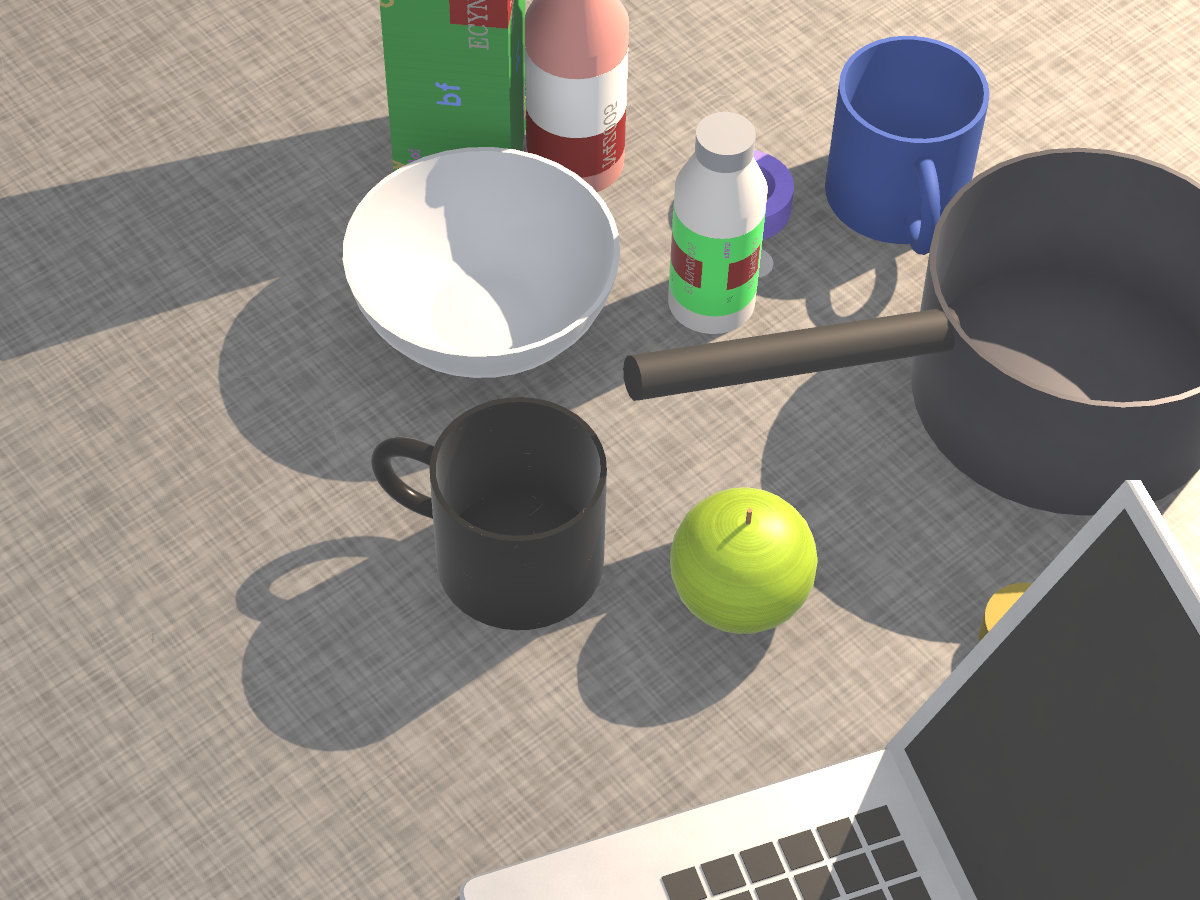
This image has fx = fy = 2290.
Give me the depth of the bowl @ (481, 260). 4.1ft
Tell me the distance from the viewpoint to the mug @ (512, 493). 3.8ft
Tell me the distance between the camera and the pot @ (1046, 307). 4.1ft
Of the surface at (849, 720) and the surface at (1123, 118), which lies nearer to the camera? The surface at (849, 720)
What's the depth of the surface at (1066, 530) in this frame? 3.8ft
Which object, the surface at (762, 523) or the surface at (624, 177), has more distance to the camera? The surface at (624, 177)
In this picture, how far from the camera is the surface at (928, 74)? 4.2ft
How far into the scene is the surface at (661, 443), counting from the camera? 3.9ft
